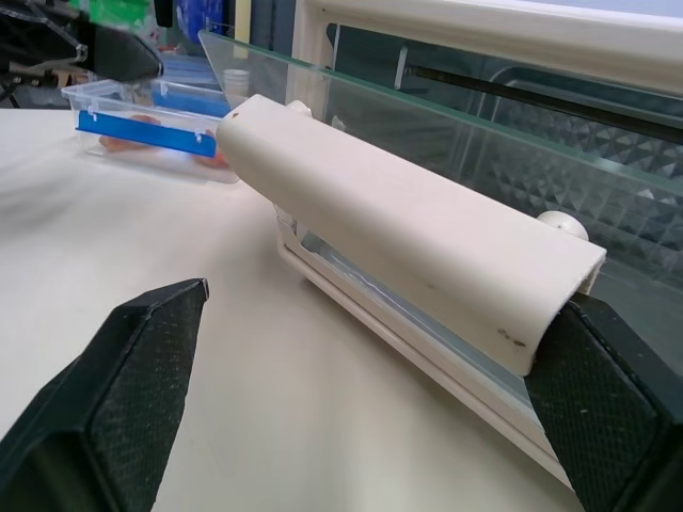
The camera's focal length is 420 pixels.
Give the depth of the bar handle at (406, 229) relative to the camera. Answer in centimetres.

It's roughly 9.7 cm from the lens.

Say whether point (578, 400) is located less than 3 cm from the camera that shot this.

No.

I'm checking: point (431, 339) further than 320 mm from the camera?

No.

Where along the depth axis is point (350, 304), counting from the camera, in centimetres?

I'd say 25.0 cm.

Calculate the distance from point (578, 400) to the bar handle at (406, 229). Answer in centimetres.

The distance is about 4.8 cm.

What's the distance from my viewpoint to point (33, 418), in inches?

That's 2.2 in.

